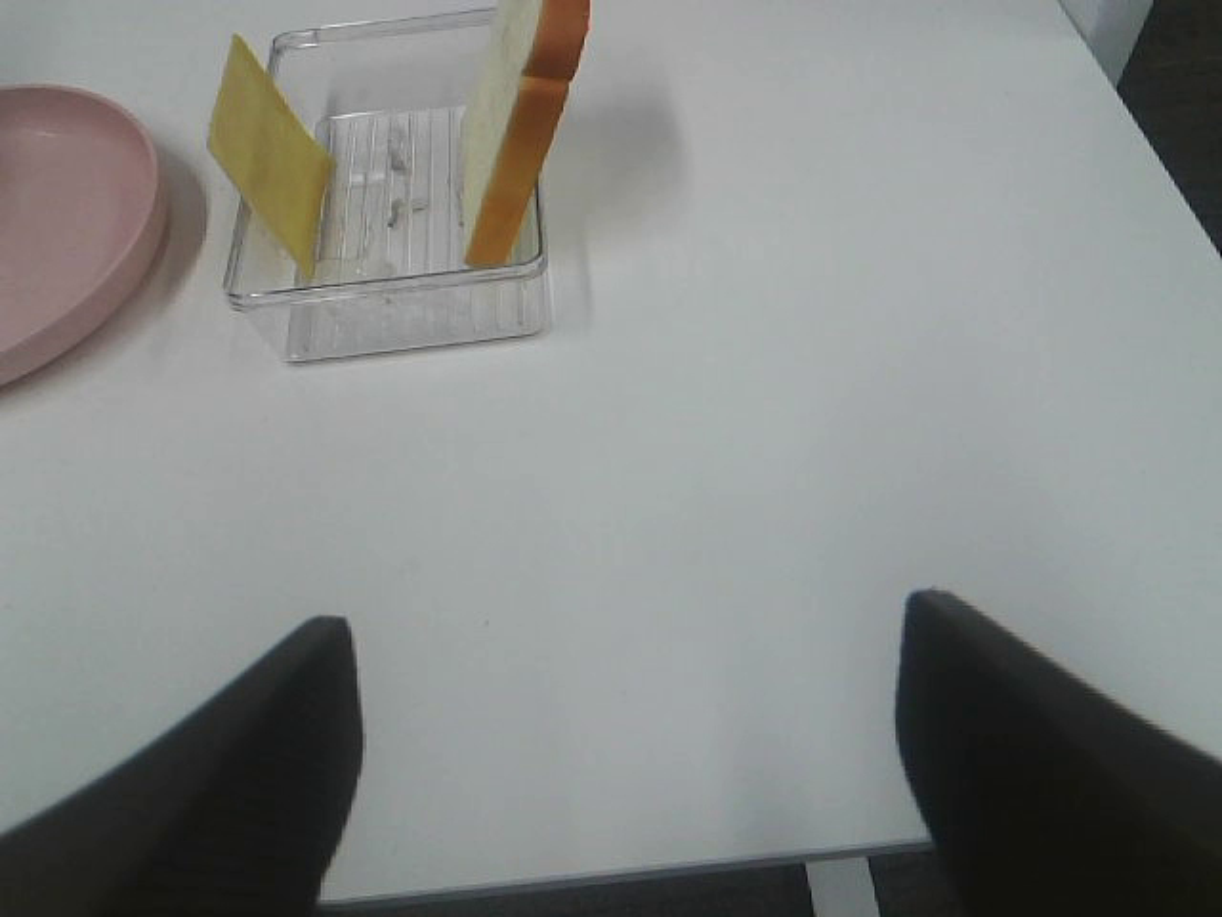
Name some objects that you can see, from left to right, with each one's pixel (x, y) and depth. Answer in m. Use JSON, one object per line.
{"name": "pink plate", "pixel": [83, 201], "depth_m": 0.490}
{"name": "yellow cheese slice", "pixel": [279, 169], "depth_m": 0.450}
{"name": "clear plastic basket", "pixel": [386, 100], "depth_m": 0.524}
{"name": "bread slice", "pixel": [518, 100], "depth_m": 0.379}

